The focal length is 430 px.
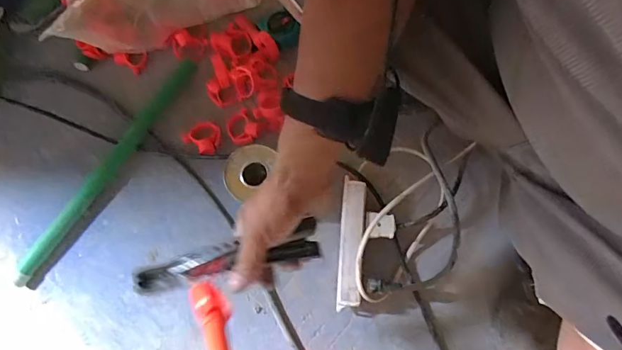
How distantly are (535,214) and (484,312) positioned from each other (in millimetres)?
262

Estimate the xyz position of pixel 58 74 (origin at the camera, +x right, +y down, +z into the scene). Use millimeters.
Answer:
(-429, -171, 726)

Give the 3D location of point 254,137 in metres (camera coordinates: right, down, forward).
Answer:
(-0.090, -0.060, 0.685)

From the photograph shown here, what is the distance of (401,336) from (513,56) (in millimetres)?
424

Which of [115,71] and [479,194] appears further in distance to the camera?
[115,71]

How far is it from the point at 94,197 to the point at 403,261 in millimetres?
471

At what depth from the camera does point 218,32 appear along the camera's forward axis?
0.727 m

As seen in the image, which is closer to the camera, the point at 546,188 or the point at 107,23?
the point at 546,188

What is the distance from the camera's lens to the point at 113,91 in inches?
29.63

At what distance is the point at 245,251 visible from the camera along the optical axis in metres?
0.380

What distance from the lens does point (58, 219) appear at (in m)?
0.645

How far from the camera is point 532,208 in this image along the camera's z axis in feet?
1.360

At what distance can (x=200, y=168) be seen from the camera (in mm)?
677

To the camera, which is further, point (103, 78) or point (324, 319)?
point (103, 78)

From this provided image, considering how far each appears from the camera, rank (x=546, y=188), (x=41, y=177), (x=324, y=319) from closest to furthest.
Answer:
(x=546, y=188)
(x=324, y=319)
(x=41, y=177)

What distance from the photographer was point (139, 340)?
0.614 m

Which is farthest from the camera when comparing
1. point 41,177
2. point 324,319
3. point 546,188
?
point 41,177

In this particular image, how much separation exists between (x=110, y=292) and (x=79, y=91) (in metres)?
0.349

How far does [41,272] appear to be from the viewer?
2.075 ft

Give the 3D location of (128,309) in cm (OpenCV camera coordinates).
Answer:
(-26.4, 19.4, 62.8)

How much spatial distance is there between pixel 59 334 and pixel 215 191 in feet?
0.976

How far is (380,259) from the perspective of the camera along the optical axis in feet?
2.042

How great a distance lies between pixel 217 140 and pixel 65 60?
300 millimetres
